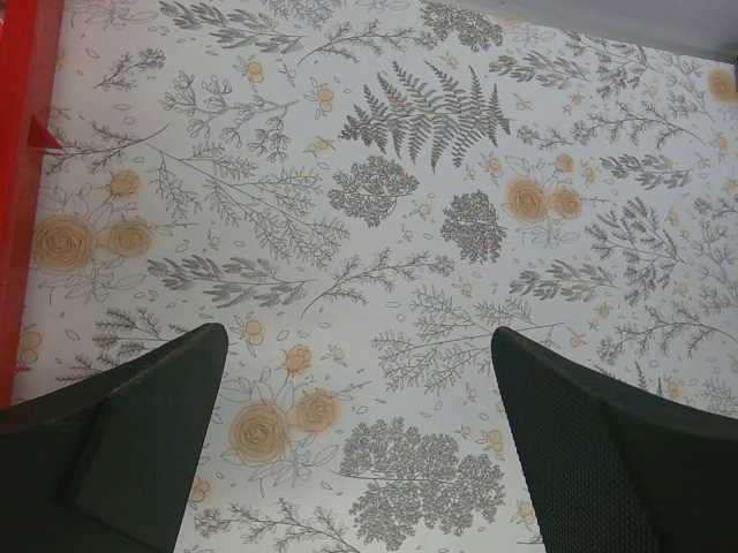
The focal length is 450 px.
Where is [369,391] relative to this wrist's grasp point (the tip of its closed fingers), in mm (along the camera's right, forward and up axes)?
(8, 181, -63)

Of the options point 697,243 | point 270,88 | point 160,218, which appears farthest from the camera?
point 697,243

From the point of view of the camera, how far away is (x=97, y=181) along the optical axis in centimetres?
30.8

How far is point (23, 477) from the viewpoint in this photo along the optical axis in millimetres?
62

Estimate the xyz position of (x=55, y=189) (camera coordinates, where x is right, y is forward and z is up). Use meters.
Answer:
(-0.205, 0.301, 0.061)

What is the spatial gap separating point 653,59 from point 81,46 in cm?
52.4

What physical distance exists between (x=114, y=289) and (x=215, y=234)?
0.247 feet

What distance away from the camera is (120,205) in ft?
1.016

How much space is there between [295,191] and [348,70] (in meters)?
0.116

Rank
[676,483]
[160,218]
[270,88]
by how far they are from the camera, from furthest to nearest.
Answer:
[270,88]
[160,218]
[676,483]

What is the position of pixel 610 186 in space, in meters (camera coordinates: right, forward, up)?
(0.234, 0.418, 0.088)

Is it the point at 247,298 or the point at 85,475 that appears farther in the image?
the point at 247,298

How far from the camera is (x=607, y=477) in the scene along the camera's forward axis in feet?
0.261

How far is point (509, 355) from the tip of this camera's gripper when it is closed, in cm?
4.8

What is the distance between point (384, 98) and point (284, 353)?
22.2cm

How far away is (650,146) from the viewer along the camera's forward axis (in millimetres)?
439

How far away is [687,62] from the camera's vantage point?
0.471m

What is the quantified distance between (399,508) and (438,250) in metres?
0.195

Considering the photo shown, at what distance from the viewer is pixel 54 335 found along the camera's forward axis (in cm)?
28.7

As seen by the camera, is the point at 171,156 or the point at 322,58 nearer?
the point at 171,156

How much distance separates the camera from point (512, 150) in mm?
397

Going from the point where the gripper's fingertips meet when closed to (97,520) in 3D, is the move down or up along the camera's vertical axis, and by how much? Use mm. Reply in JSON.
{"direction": "down", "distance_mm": 25}

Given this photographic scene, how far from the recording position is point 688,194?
1.444 ft

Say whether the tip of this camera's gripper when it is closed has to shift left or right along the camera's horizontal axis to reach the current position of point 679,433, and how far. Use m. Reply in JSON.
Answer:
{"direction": "right", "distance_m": 0.046}

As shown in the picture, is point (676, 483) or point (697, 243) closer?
point (676, 483)

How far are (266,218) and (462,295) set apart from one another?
6.46 inches

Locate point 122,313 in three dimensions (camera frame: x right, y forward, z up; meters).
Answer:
(-0.158, 0.299, -0.022)
